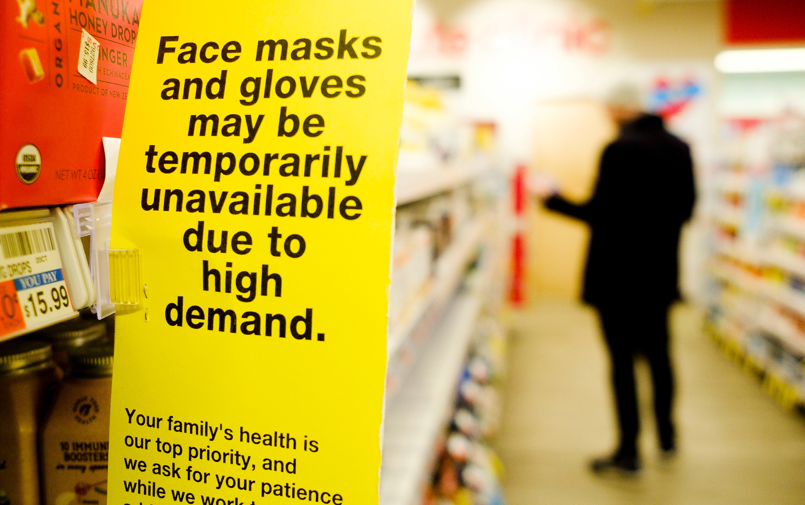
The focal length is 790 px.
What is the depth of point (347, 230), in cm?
131.2
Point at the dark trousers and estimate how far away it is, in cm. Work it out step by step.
Pixel: (622, 350)
Endpoints: (633, 305), (635, 453)
Span in the image = √((635 - 633)² + (453 - 305)²) = 148 px
Actual span ≈ 68.4 cm
Distance = focal length × actual span / span in the image = 790 × 68.4 / 148 = 365.1 cm
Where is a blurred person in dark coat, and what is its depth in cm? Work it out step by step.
Pixel: (633, 258)
Endpoints: (633, 88), (633, 471)
Span in the image = 471 - 88 = 383 px
Actual span ≈ 170.3 cm
Distance = focal length × actual span / span in the image = 790 × 170.3 / 383 = 351.3 cm
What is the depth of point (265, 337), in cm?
134.2
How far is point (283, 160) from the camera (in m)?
1.34
